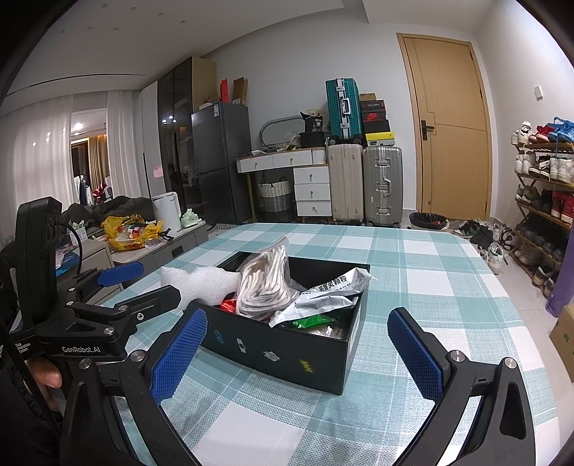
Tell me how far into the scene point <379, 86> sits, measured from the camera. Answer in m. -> That's 1.691 m.
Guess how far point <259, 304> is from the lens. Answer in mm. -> Depth: 190 mm.
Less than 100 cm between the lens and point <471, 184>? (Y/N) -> N
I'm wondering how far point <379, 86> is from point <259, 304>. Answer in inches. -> About 96.4 in.
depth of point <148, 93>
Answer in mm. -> About 2119 mm from the camera.
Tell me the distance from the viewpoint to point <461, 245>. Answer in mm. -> 416 mm from the camera.
